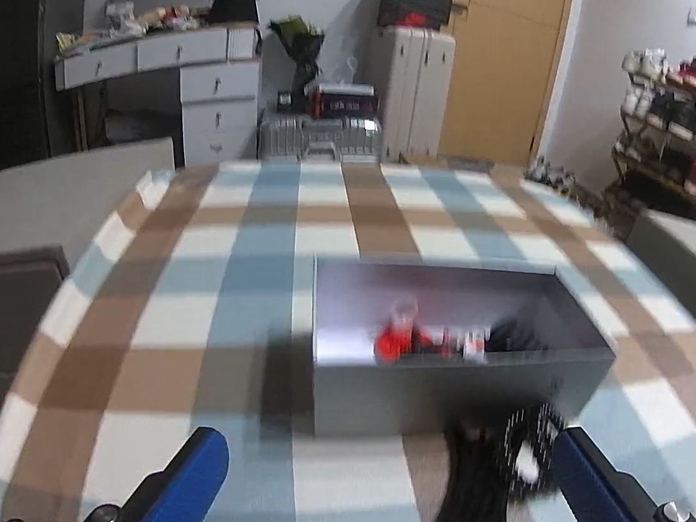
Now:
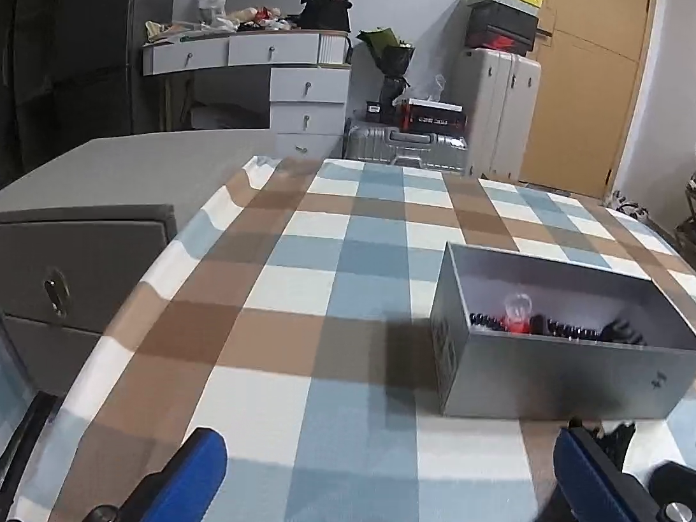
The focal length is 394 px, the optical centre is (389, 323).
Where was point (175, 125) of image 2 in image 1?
[90, 138]
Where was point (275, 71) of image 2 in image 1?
[184, 71]
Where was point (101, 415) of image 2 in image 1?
[16, 475]
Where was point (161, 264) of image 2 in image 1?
[55, 309]
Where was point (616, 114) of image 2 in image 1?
[536, 82]
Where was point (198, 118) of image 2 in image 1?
[112, 127]
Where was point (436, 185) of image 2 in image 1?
[334, 180]
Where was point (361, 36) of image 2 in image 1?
[271, 26]
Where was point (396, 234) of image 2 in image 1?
[284, 242]
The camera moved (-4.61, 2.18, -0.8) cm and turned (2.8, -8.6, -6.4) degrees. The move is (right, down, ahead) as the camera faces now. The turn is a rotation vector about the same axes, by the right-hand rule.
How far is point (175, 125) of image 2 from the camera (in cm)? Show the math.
Same point in image 1: (90, 138)
Lens distortion: too large to triangulate
Depth by eye ≈ 162.3 cm
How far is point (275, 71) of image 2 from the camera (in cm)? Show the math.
Same point in image 1: (184, 71)
Lens distortion: too large to triangulate
Depth by eye ≈ 135.5 cm
